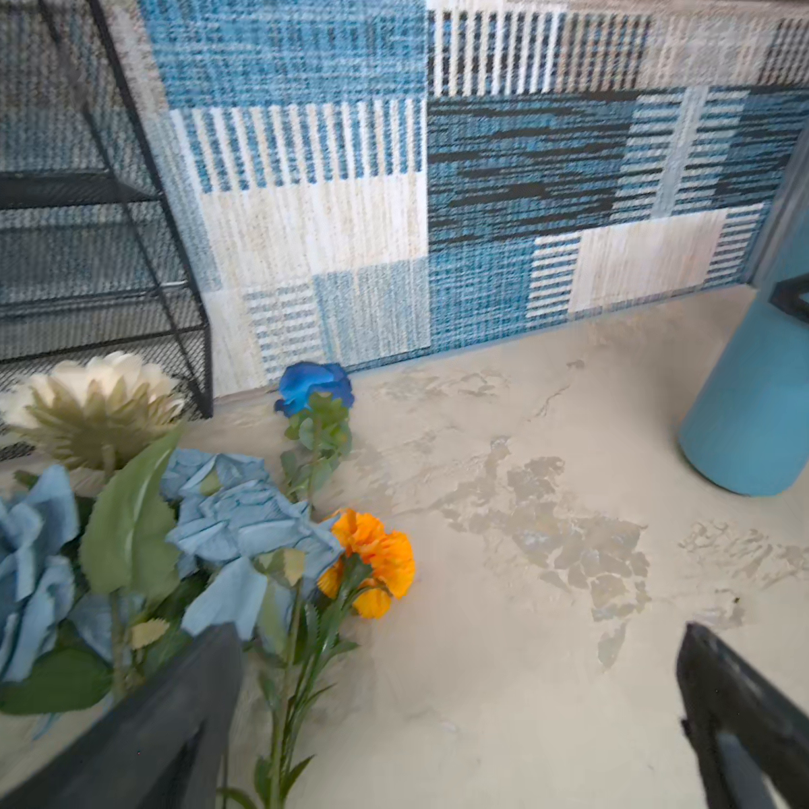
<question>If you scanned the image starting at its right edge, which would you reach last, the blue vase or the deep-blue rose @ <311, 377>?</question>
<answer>the deep-blue rose</answer>
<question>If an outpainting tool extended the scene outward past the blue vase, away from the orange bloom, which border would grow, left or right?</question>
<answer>right</answer>
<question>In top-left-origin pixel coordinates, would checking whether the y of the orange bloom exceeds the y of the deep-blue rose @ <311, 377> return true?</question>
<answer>yes</answer>
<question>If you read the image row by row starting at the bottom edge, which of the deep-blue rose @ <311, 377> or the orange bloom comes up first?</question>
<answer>the orange bloom</answer>
